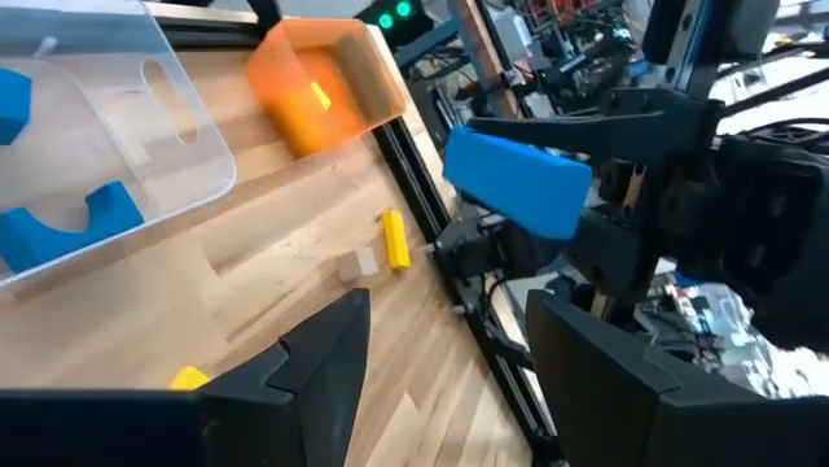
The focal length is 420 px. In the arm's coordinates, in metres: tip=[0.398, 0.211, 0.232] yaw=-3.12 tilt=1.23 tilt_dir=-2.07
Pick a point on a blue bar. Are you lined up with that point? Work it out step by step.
Blue bar: pixel (518, 178)
Where the gripper would land, going straight down: (69, 424)
Error right in the picture ≈ 0.028 m
Error up in the picture ≈ 0.060 m
Picture right, in the arm's axes = (cos(yaw), sin(yaw)) = (cos(-3.12), sin(-3.12)) = (-1.000, -0.022)
Picture up, in the arm's axes = (-sin(yaw), cos(yaw)) = (0.022, -1.000)
Move = error right * picture right + error up * picture up = 0.028 * (-1.000, -0.022) + 0.060 * (0.022, -1.000) = (-0.027, -0.061) m
Target = tip + move = (0.398, 0.211) + (-0.027, -0.061) = (0.371, 0.150) m
Length of the move = sqrt((-0.027)^2 + (-0.061)^2) = 0.067 m
Lined up (within 0.02 m)? 0.067 >= 0.02, so no
